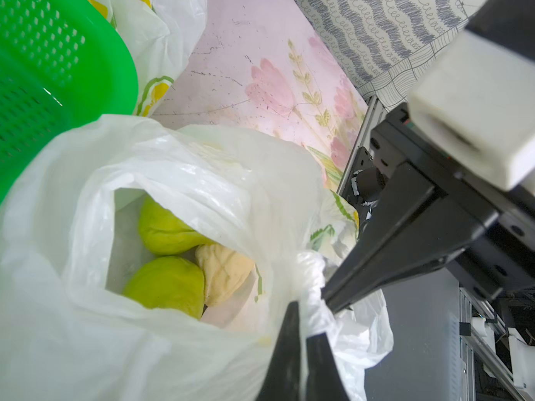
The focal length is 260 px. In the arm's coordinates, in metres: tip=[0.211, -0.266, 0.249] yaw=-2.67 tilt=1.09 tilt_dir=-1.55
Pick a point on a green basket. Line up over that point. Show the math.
Green basket: at (36, 68)
Spot straight below the gripper: (266, 314)
Error right in the image ≈ -0.144 m
Error up in the image ≈ 0.188 m
Image right, in the arm's axes = (cos(yaw), sin(yaw)) = (cos(-2.67), sin(-2.67)) = (-0.891, -0.454)
Image up, in the arm's axes = (-sin(yaw), cos(yaw)) = (0.454, -0.891)
Move = error right × image right + error up × image up = -0.144 × (-0.891, -0.454) + 0.188 × (0.454, -0.891) = (0.214, -0.102) m
Goal = tip + move = (0.211, -0.266) + (0.214, -0.102) = (0.425, -0.368) m
Distance to move = √(0.214² + (-0.102)²) = 0.237 m
Already lined up (within 0.02 m)? 0.237 ≥ 0.02, so no
